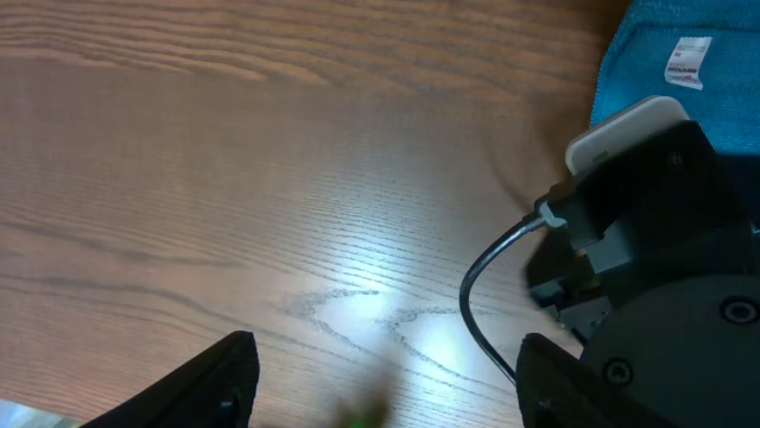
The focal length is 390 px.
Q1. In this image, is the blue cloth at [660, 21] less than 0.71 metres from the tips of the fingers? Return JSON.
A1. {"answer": true}

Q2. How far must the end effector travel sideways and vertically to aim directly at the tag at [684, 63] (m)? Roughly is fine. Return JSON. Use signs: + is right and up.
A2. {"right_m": 0.20, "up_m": 0.05}

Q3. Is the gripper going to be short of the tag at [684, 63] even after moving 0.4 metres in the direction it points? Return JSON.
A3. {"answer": false}

